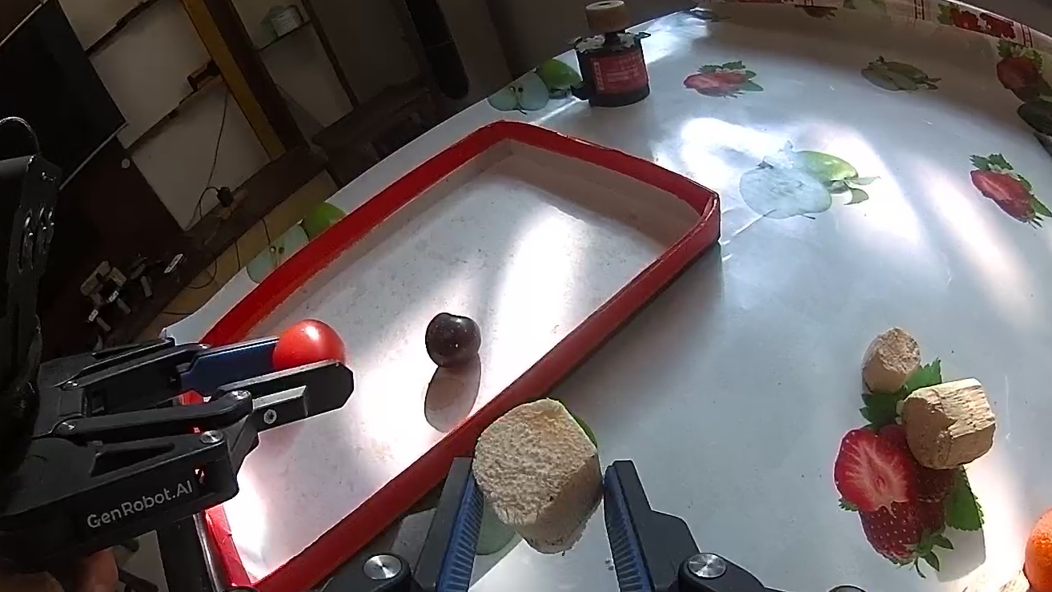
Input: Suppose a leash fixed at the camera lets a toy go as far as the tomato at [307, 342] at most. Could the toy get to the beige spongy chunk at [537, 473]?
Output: yes
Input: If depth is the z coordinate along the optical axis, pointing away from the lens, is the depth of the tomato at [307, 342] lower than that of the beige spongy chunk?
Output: no
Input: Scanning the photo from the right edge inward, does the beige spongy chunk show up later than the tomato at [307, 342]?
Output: no
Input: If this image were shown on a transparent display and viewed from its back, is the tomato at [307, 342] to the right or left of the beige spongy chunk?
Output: right
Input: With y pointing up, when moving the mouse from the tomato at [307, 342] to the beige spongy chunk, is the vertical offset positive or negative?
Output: negative
